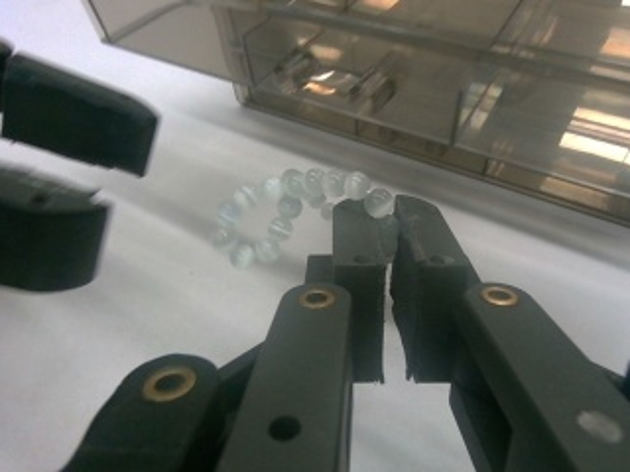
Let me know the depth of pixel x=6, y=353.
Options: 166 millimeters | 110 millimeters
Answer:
166 millimeters
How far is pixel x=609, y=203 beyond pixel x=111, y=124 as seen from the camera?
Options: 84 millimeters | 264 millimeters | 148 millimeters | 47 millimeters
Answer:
47 millimeters
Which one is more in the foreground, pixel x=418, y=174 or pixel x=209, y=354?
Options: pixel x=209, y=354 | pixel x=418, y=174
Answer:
pixel x=209, y=354
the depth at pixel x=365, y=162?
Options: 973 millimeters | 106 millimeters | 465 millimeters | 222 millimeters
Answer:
222 millimeters
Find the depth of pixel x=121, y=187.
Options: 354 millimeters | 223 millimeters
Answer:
223 millimeters
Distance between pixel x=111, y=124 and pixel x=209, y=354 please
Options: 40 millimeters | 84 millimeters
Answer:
84 millimeters
